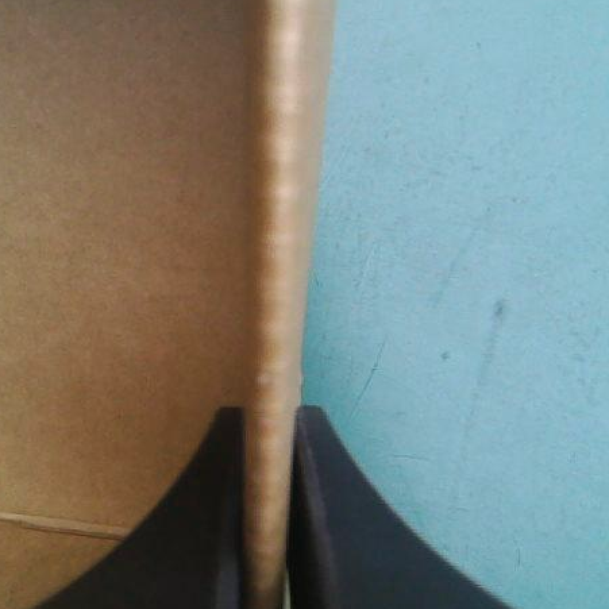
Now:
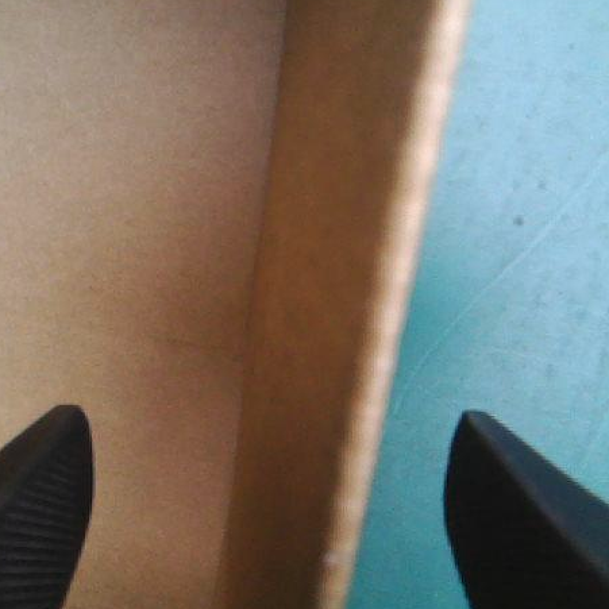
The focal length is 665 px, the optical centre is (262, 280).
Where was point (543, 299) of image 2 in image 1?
[328, 212]
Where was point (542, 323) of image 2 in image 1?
[329, 223]
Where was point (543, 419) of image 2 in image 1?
[337, 267]
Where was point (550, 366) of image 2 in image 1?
[336, 242]
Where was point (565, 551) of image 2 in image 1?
on the gripper
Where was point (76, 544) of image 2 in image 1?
on the gripper
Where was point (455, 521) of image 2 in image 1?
on the gripper
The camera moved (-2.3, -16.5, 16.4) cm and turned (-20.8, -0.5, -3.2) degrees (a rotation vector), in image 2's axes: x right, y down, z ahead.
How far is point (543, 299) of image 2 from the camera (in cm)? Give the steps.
Same point in image 1: (328, 212)
Lens distortion: small
With the camera's turn undone = (328, 212) rotated by (20.8, 0.5, 3.2) degrees = (353, -49)
Disparity in y = -49 − 299 = -348 px
Pixels from centre = -49 − 280 = -329 px
Depth = (focal length × move down − pixels from centre × move ahead) ÷ disparity = (665 × (-16.5) − (-329) × 16.4) ÷ (-348) = (-10972.5 − (-5395.6)) ÷ (-348) = -5576.9 ÷ (-348) = 16.0 cm
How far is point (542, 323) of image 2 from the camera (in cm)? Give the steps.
Same point in image 1: (329, 223)
Lens distortion: small
With the camera's turn undone = (329, 223) rotated by (20.8, 0.5, 3.2) degrees = (353, -35)
Disparity in y = -35 − 323 = -358 px
Pixels from centre = -35 − 280 = -315 px
Depth = (focal length × move down − pixels from centre × move ahead) ÷ disparity = (665 × (-16.5) − (-315) × 16.4) ÷ (-358) = (-10972.5 − (-5166)) ÷ (-358) = -5806.5 ÷ (-358) = 16.2 cm
